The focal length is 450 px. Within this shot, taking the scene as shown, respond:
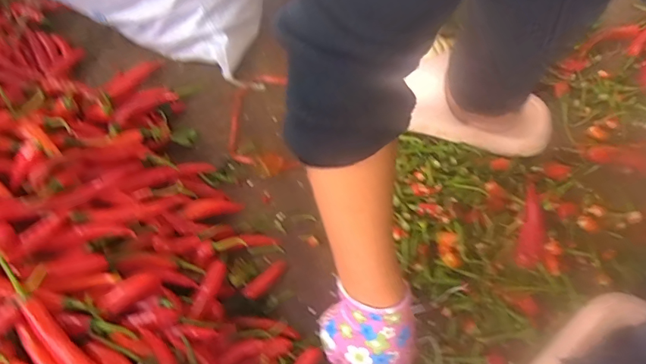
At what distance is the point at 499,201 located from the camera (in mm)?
521

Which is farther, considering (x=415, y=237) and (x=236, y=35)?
(x=236, y=35)

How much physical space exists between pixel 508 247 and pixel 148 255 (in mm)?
392

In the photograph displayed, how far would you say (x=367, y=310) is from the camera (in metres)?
0.343

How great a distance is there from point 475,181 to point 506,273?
0.111m

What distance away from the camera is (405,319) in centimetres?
35.1

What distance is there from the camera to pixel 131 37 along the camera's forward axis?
64.3cm

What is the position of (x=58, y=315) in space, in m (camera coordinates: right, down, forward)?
(-0.229, 0.116, 0.388)

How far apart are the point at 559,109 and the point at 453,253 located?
26.6cm

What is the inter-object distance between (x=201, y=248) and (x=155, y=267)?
0.170 feet

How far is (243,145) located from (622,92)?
51.0 cm

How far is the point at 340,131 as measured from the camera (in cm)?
26.3

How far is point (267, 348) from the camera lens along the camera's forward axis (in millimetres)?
447

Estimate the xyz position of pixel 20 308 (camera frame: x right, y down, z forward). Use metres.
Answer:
(-0.252, 0.105, 0.373)

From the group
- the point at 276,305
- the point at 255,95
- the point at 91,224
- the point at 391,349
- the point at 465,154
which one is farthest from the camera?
the point at 255,95

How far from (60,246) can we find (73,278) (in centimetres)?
3.8

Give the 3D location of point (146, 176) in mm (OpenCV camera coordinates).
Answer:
(-202, -7, 514)

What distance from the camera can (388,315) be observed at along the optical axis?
0.342m

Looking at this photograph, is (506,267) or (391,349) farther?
(506,267)

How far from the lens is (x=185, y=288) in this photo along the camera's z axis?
1.504ft

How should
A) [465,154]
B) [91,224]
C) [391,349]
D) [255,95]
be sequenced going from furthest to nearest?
[255,95] > [465,154] > [91,224] > [391,349]

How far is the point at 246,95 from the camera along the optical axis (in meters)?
0.628

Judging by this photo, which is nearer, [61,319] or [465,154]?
[61,319]
